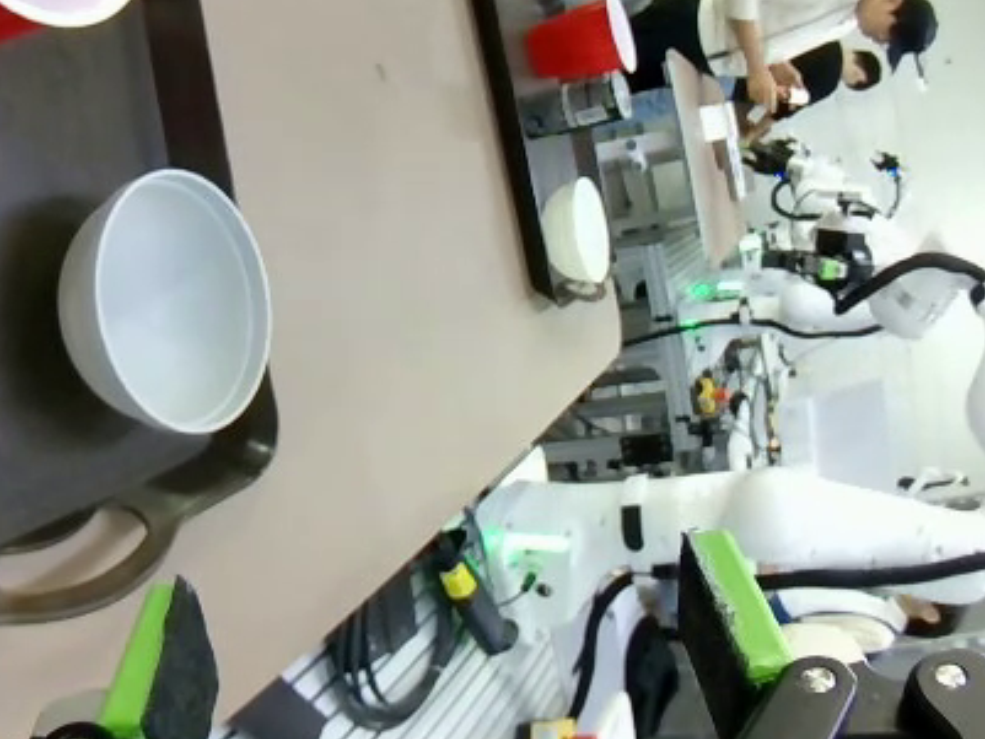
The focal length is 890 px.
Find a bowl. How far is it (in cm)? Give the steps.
Position in the image: (168, 303)
Edge pixels: (164, 170), (164, 430)
Apparent span = 430 - 170 = 260 px
Physical span ~ 11.7 cm
Depth = focal length * physical span / apparent span = 890 * 11.7 / 260 = 40.0 cm
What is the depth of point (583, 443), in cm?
303.5
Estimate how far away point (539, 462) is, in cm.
131.8
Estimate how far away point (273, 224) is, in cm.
56.0
